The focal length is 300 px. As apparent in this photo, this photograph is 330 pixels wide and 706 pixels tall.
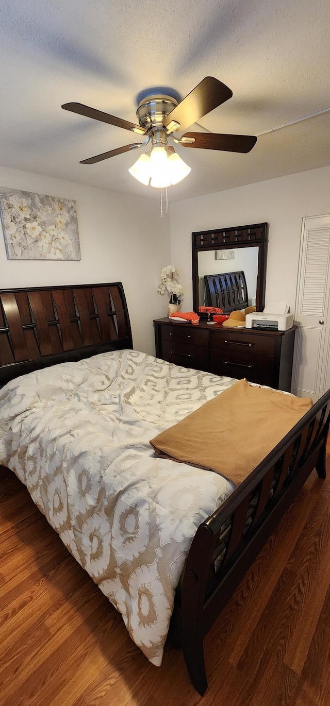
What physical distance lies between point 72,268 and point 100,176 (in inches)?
32.5

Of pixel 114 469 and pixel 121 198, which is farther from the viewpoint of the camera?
pixel 121 198

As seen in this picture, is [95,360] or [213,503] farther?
[95,360]

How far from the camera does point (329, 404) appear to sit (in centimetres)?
215

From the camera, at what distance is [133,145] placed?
1.48 metres

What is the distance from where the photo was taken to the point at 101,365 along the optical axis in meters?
2.55

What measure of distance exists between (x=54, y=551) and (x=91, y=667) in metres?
0.64

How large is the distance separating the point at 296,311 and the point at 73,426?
245 centimetres

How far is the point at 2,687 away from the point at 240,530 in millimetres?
1097

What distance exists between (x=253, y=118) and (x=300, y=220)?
1386 mm

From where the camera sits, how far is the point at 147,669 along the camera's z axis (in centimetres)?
119

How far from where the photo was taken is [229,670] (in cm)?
118

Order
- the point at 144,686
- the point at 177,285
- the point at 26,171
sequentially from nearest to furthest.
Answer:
the point at 144,686 < the point at 26,171 < the point at 177,285

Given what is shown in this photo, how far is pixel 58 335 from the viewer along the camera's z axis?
262 cm

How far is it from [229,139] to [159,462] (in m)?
1.55

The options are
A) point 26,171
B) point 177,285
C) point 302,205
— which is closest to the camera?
point 26,171

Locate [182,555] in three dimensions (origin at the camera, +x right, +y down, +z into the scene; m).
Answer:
(0.06, 0.69, 1.02)

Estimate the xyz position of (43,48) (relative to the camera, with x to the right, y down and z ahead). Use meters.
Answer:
(-0.46, -1.15, 1.13)

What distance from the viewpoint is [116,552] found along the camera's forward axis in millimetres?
1234

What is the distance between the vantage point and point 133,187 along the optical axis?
2945mm

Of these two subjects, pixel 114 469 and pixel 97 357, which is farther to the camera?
pixel 97 357

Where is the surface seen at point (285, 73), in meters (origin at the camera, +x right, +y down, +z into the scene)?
(0.54, -1.24, 1.33)

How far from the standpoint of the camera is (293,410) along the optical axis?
71.0 inches
